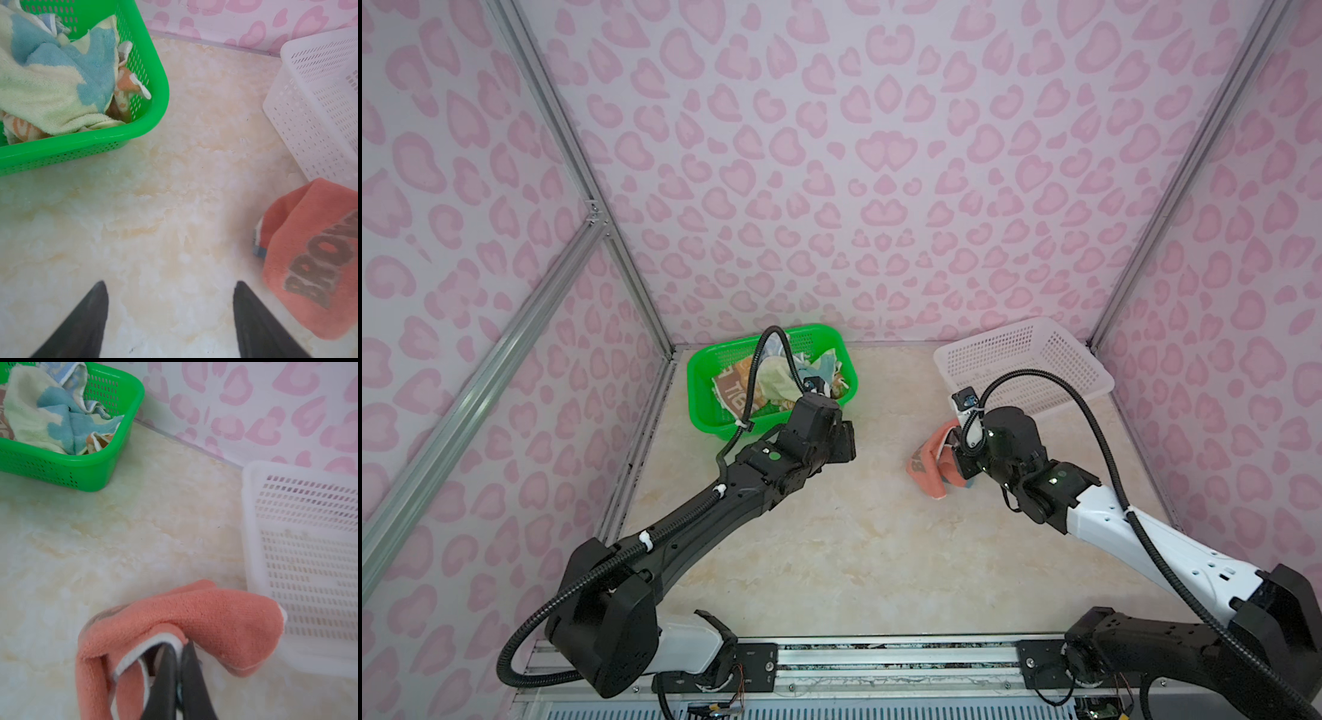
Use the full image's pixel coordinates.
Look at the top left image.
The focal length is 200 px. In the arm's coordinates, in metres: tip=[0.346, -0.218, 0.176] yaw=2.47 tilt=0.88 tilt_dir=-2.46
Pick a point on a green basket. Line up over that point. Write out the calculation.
Green basket: pixel (29, 157)
Where the gripper would land: (131, 276)
Offset right in the picture ~ -0.102 m
Offset up in the picture ~ 0.094 m
Picture right, in the arm's axes = (cos(yaw), sin(yaw)) = (cos(2.47), sin(2.47)) = (-0.783, 0.622)
Picture up, in the arm's axes = (-sin(yaw), cos(yaw)) = (-0.622, -0.783)
Move = offset right * picture right + offset up * picture up = -0.102 * (-0.783, 0.622) + 0.094 * (-0.622, -0.783) = (0.021, -0.137) m
Target = tip + move = (0.346, -0.218) + (0.021, -0.137) = (0.367, -0.355) m
Distance to move = sqrt(0.021**2 + (-0.137)**2) = 0.139 m
Lined up before the move (within 0.02 m)? 0.139 >= 0.02, so no
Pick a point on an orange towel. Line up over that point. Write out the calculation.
Orange towel: pixel (125, 87)
Where the gripper would land: (131, 276)
Offset right in the picture ~ -0.028 m
Offset up in the picture ~ 0.188 m
Picture right, in the arm's axes = (cos(yaw), sin(yaw)) = (cos(2.47), sin(2.47)) = (-0.783, 0.622)
Picture up, in the arm's axes = (-sin(yaw), cos(yaw)) = (-0.622, -0.783)
Move = offset right * picture right + offset up * picture up = -0.028 * (-0.783, 0.622) + 0.188 * (-0.622, -0.783) = (-0.095, -0.165) m
Target = tip + move = (0.346, -0.218) + (-0.095, -0.165) = (0.251, -0.383) m
Distance to move = sqrt((-0.095)**2 + (-0.165)**2) = 0.190 m
Lined up before the move (within 0.02 m)? 0.190 >= 0.02, so no
